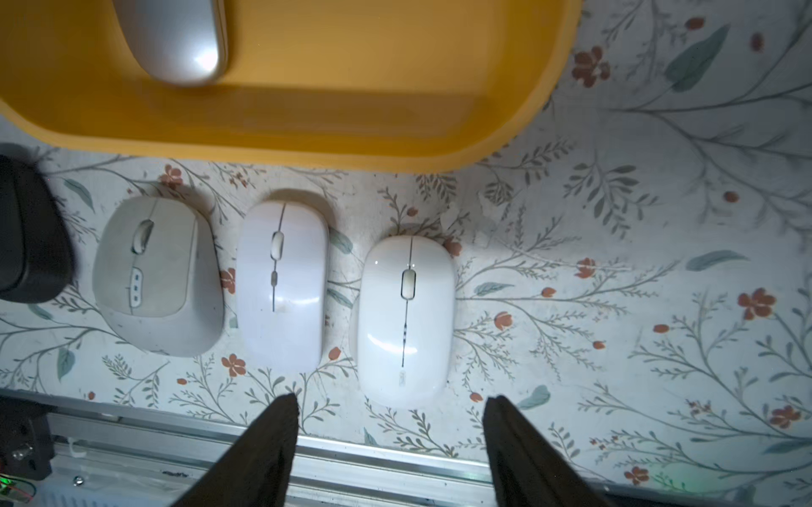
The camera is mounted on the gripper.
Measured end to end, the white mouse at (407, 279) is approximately 10.1cm.
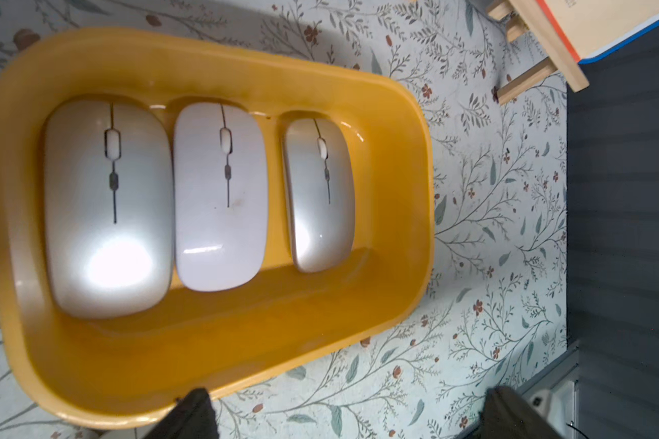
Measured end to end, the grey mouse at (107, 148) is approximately 10.5cm.
